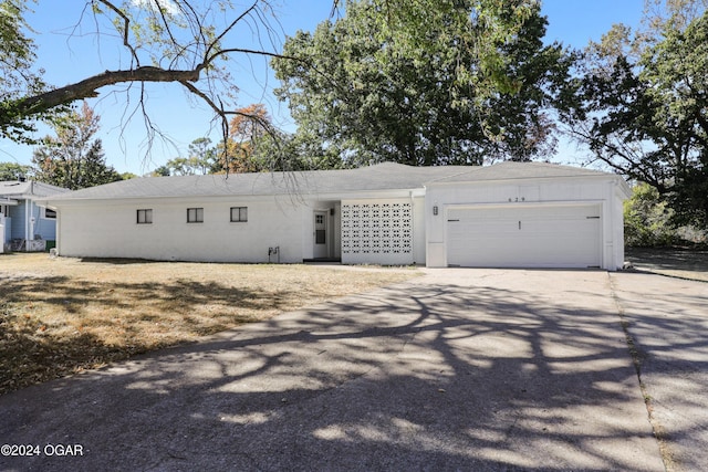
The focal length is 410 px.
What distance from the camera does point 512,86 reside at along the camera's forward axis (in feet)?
22.1

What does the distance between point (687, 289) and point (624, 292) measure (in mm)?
1676

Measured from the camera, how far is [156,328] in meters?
5.04

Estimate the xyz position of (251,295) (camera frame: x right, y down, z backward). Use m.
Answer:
(-1.86, 1.09, -7.47)

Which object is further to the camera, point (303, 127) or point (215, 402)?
point (303, 127)

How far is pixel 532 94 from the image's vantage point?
858 inches

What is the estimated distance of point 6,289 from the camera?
7.95 metres

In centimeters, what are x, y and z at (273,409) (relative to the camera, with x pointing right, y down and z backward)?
(-54, 118, -279)

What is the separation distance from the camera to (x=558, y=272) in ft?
36.9

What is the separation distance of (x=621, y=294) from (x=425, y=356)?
5574 mm

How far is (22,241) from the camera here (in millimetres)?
22609

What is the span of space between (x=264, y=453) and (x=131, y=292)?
651 centimetres

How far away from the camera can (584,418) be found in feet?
8.70

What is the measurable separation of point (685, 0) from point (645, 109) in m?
5.71

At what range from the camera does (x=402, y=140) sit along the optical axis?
25.0 m

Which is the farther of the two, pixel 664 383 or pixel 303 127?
pixel 303 127

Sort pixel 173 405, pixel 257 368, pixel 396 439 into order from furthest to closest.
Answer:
pixel 257 368 > pixel 173 405 > pixel 396 439

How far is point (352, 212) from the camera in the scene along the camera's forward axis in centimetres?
1491

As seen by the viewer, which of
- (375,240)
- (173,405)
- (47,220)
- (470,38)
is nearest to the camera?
(173,405)

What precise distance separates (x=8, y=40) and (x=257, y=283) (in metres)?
7.00

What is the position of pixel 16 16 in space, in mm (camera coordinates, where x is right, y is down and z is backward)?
(-7226, -4707, -8789)

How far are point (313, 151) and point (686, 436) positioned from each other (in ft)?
82.6

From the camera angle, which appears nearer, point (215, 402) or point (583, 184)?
point (215, 402)
